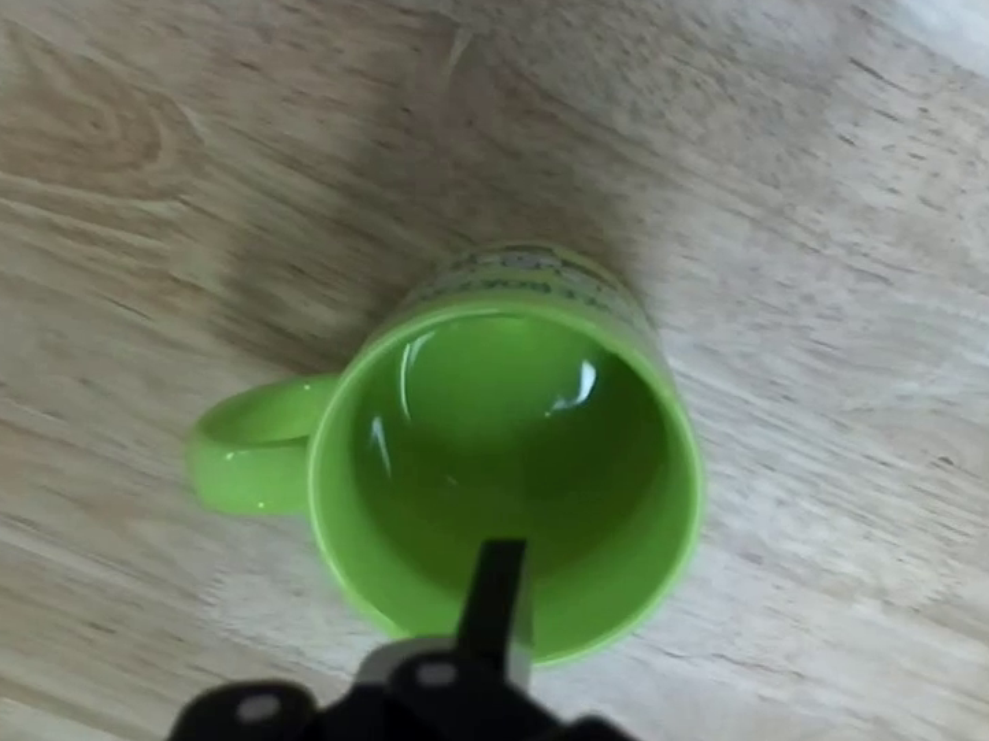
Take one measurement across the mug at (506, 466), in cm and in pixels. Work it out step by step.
True span: about 8.4 cm
Edges: (332, 574), (667, 368)
Span in the image = sqrt((667 - 332)^2 + (574 - 368)^2) = 393 px
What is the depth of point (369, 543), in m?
0.234
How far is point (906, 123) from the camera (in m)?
0.284
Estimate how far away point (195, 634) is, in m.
0.329
